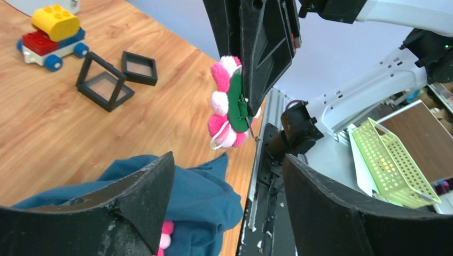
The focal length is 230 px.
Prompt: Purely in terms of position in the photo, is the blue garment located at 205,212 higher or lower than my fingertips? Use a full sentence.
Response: The blue garment located at 205,212 is lower in the photo.

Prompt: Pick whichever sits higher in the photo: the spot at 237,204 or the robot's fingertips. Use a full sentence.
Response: The robot's fingertips are higher in the photo.

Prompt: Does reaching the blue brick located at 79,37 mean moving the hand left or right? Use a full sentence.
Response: The side of the gripper that the blue brick located at 79,37 is on is the left.

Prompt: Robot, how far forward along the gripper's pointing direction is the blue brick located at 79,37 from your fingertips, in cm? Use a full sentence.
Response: In the pointing direction, the distance still to close between the jaws and the blue brick located at 79,37 is 32.1 centimeters.

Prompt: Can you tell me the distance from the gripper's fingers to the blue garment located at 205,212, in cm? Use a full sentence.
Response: Measured at the fingertips, my distance to the blue garment located at 205,212 is 10.4 centimeters.

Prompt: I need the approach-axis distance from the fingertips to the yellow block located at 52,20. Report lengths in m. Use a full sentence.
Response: Projected onto the approach axis, the distance from the fingertips to the yellow block located at 52,20 comes to 0.275 meters.

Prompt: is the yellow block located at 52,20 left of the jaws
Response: Yes.

